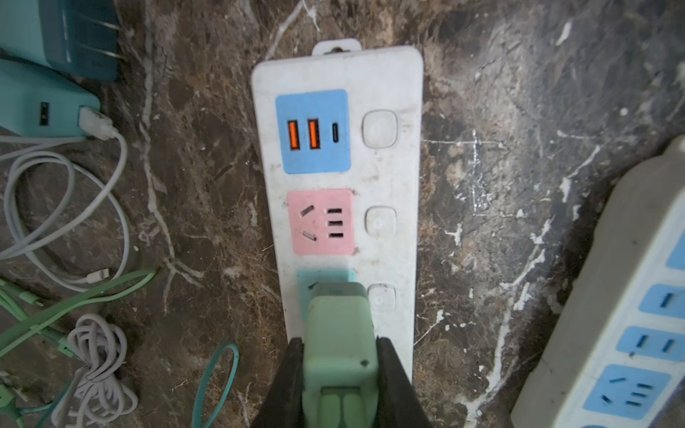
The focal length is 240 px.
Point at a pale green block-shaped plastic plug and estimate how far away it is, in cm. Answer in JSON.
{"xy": [339, 325], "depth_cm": 8.7}
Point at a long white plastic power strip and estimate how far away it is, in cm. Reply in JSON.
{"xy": [407, 177], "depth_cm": 11.4}
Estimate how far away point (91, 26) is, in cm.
12.6
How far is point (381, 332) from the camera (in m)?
0.141
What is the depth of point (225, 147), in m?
0.151
